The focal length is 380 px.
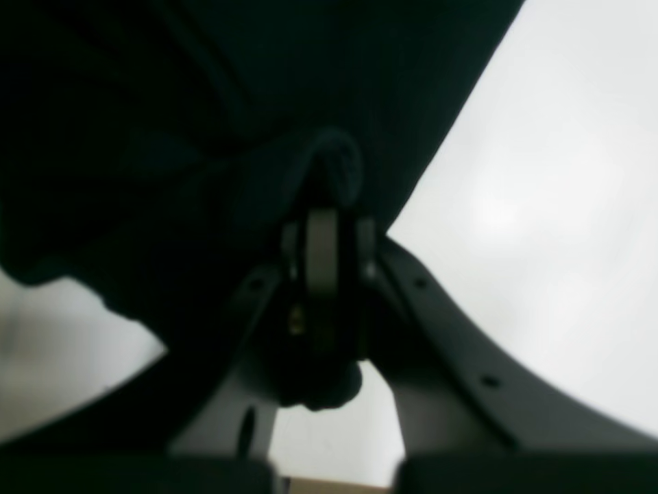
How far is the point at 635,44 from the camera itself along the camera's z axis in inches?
6.92

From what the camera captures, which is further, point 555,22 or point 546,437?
point 555,22

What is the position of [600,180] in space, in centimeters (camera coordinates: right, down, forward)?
(13.8, -3.4, 18.7)

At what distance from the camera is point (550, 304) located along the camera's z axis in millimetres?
198

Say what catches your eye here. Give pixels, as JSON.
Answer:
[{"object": "T-shirt", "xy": [174, 136]}]

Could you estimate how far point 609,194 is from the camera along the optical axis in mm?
188

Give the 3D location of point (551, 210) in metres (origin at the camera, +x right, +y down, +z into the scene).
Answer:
(0.115, -0.019, 0.190)

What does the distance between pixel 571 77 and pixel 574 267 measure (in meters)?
0.096

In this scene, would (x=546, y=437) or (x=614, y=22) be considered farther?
(x=614, y=22)

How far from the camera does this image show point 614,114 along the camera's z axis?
0.181m

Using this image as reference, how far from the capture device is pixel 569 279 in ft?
0.642

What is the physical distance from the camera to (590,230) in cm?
19.1

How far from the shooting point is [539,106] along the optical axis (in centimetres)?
18.2

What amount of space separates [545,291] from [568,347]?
0.035 meters

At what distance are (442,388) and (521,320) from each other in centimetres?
16.3

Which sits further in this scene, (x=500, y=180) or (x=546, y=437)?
(x=500, y=180)

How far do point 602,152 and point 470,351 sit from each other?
0.179 m

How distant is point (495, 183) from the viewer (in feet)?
0.619
